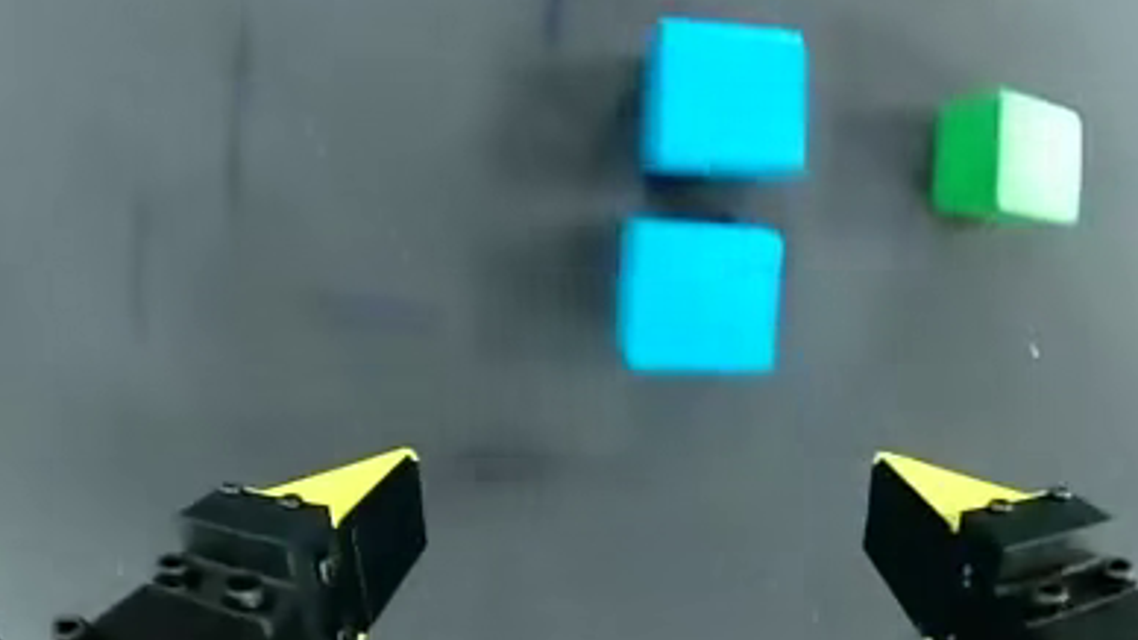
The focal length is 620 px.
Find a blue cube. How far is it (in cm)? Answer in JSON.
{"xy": [696, 297], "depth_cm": 12.4}
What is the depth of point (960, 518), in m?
0.073
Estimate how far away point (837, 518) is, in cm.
16.2
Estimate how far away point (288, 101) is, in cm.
13.8
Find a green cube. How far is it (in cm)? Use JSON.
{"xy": [1010, 151], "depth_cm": 13.0}
